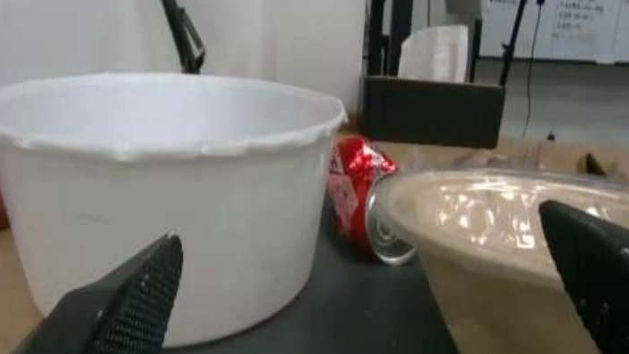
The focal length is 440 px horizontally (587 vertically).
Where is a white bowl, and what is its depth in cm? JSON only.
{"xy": [109, 161], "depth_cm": 18.4}
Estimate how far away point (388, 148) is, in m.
0.67
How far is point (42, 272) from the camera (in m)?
0.22
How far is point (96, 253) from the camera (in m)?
0.20
